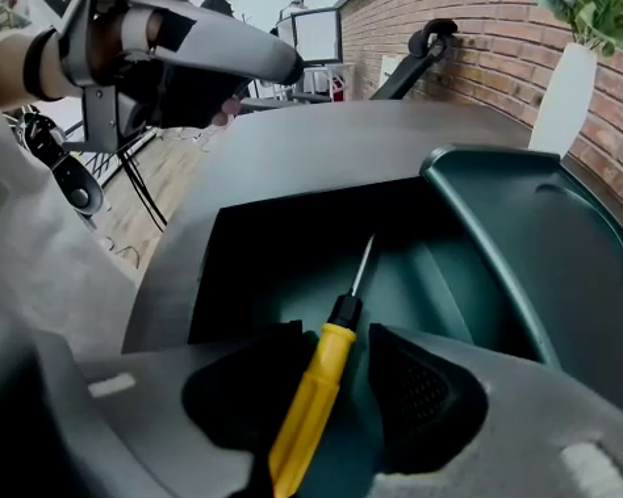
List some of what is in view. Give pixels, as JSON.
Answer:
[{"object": "screwdriver", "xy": [310, 413]}, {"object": "open box", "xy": [532, 255]}]

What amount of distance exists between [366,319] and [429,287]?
5.0 cm

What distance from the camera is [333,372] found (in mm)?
98

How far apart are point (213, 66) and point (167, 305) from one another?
0.17m

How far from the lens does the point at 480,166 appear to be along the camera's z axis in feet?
0.30

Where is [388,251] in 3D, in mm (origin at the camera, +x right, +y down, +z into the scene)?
(58, 3, 143)

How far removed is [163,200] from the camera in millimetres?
1650

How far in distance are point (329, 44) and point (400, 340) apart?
1914mm

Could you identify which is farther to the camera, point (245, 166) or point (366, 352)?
point (245, 166)

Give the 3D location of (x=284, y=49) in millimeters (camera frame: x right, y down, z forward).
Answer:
(-17, -101, 73)

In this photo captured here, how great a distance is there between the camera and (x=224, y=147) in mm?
316

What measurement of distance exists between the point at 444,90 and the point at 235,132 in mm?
868

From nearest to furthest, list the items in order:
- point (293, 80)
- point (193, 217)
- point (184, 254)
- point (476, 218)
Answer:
point (476, 218), point (293, 80), point (184, 254), point (193, 217)

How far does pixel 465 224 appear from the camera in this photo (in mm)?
73

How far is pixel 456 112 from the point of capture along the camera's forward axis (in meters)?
0.36

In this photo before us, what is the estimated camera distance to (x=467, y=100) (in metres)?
0.49

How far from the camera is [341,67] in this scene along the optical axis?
124.5cm
